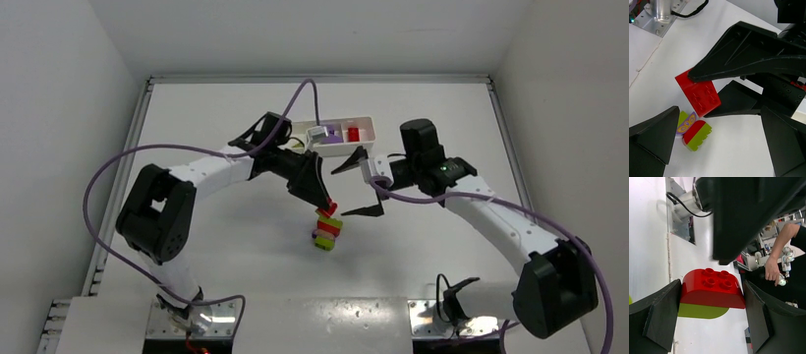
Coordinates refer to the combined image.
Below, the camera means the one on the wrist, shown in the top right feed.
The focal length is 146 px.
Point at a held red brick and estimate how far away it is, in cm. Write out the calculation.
Position in the image: (698, 96)
Edge pixels: (687, 98), (712, 82)
Size in the image = sqrt((712 - 687)^2 + (98 - 82)^2) = 30 px
Physical size ≈ 3.1 cm
Distance from the camera = focal length * physical size / size in the image = 146 * 3.1 / 30 = 15.1 cm
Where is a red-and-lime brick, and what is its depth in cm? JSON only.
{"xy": [696, 134], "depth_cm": 31.1}
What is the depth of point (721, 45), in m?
0.16
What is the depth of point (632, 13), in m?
0.41
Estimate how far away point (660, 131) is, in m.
0.10
